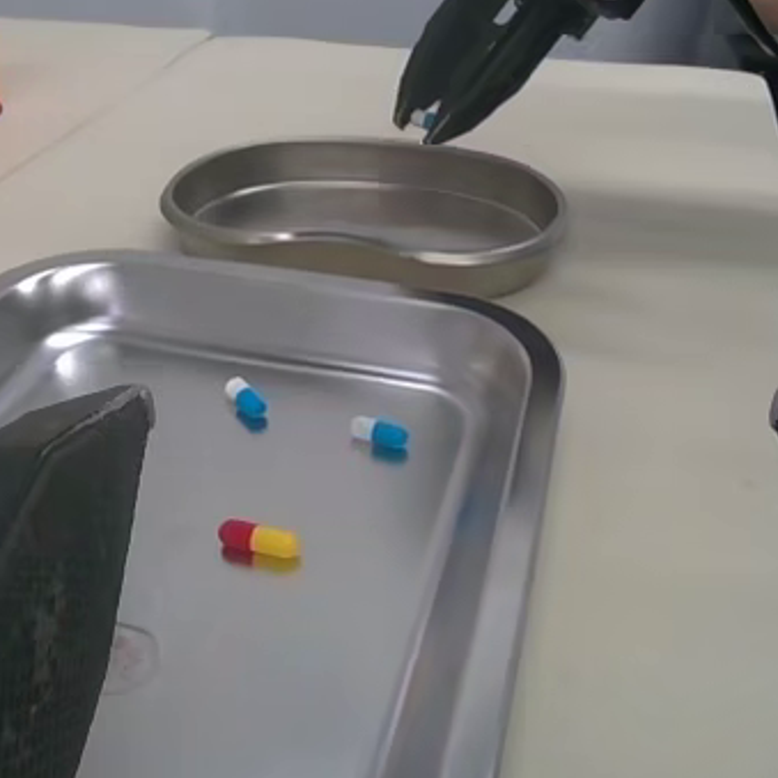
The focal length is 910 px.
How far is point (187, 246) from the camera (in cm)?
37.6
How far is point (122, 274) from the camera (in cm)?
34.5
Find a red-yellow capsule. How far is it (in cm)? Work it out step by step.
Position in the image: (242, 535)
Endpoints: (218, 531), (299, 546)
Size in pixels = sqrt((299 - 218)**2 + (546 - 531)**2) = 82 px
Physical size ~ 2.3 cm
Depth = focal length * physical size / size in pixels = 910 * 2.3 / 82 = 25.5 cm
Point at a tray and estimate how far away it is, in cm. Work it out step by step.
Position in the image: (411, 214)
Endpoints: (170, 182), (562, 234)
Size in pixels = sqrt((562 - 170)**2 + (234 - 182)**2) = 395 px
Physical size ~ 17.3 cm
Depth = focal length * physical size / size in pixels = 910 * 17.3 / 395 = 39.9 cm
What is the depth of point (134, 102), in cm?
55.8
